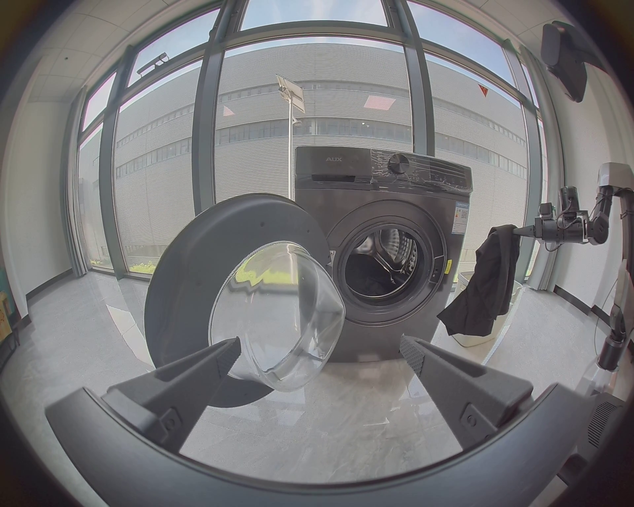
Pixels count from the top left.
What distance separates the machine at x=389, y=198 from the camera? Use centimetres.
=> 46.6
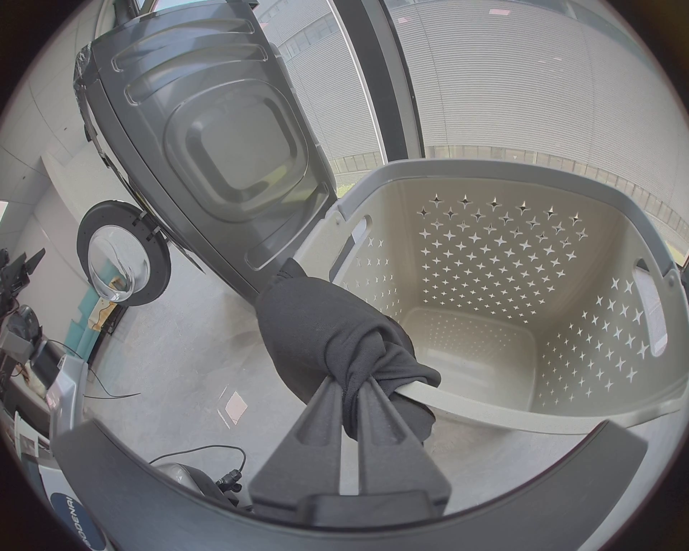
What distance separates the basket at x=516, y=286 from the camera? Use centimetres.
=> 26.0
